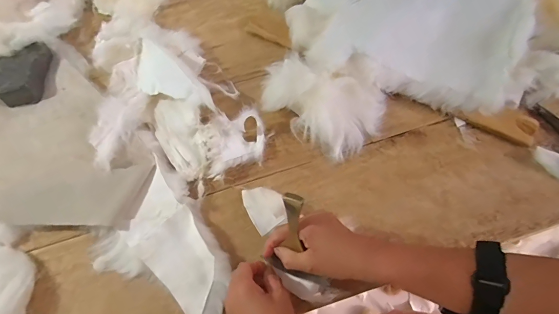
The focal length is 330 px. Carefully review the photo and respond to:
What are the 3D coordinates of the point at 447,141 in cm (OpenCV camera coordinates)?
(26.0, -2.4, 51.2)

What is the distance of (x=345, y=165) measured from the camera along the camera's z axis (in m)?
0.496

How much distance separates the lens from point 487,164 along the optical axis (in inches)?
19.51

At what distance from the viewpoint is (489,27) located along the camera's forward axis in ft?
1.646

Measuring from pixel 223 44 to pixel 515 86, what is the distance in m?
0.491

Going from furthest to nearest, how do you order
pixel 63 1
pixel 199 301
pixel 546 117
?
pixel 63 1 → pixel 546 117 → pixel 199 301

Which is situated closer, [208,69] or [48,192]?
[48,192]

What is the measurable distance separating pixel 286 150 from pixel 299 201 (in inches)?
6.62

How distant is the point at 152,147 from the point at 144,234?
0.437 feet

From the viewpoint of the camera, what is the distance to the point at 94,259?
0.446 meters

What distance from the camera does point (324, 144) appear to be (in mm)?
500

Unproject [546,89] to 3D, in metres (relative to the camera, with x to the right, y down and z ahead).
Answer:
(0.409, -0.103, 0.511)

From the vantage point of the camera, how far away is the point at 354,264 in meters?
0.357

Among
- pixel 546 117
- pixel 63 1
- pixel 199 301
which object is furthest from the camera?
pixel 63 1

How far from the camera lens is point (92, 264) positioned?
444 mm

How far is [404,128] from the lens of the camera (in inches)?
20.54

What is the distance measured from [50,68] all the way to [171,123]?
255 millimetres

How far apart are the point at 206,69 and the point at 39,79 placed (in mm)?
280

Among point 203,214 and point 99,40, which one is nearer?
point 203,214

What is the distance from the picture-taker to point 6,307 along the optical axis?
0.406 m

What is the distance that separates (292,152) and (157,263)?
9.74 inches

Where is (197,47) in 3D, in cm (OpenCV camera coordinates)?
(-14.3, -19.0, 57.6)

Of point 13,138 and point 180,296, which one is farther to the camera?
point 13,138
